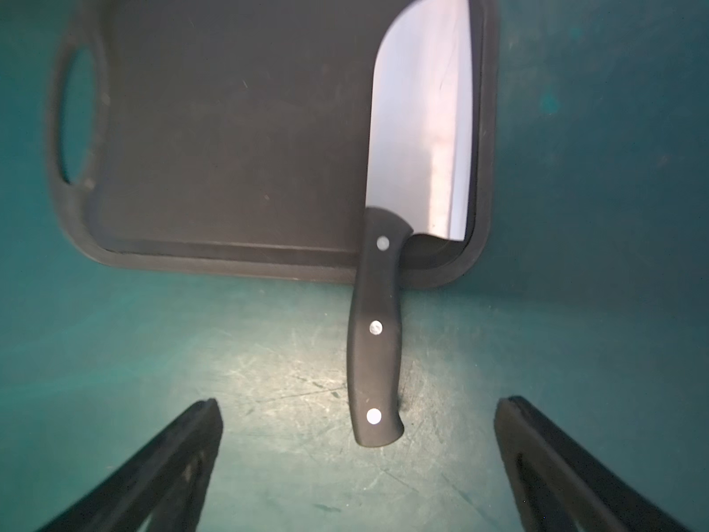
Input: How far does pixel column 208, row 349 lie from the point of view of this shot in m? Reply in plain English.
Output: Its depth is about 0.206 metres.
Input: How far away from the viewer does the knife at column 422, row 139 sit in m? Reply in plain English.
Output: Close to 0.194 metres.
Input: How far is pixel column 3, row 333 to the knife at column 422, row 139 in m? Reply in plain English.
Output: Around 0.330 metres.
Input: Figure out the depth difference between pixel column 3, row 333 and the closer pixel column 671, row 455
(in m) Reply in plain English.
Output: Around 0.034 metres, I think.
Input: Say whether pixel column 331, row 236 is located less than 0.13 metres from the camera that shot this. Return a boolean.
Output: false
